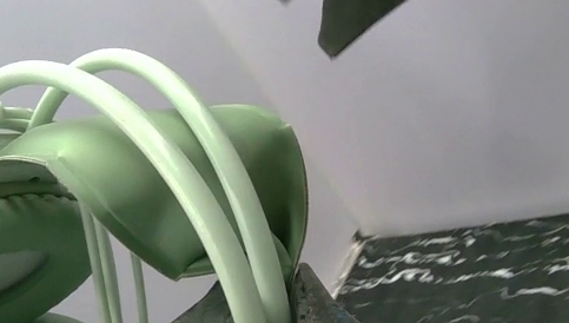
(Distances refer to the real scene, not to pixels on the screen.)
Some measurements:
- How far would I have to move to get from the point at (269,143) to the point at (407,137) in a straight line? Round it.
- about 74cm
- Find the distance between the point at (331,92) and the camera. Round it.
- about 86cm
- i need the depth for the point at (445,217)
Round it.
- about 88cm
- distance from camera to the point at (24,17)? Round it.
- about 67cm
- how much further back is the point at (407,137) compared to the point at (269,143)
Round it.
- about 71cm
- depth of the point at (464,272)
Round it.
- about 75cm
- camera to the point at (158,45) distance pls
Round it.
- about 80cm
